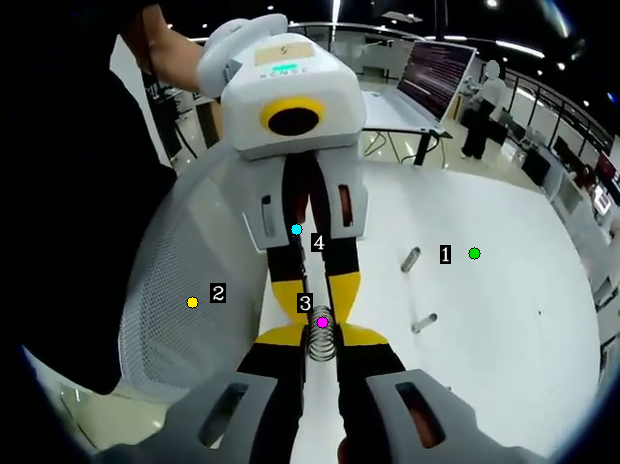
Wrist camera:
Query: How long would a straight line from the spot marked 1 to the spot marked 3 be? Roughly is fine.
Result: 39 centimeters
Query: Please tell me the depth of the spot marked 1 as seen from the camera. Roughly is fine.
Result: 34 centimeters
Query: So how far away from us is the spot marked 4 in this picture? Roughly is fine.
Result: 14 centimeters
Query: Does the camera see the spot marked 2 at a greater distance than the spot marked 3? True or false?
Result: true
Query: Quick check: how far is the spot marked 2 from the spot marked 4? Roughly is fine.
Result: 20 centimeters
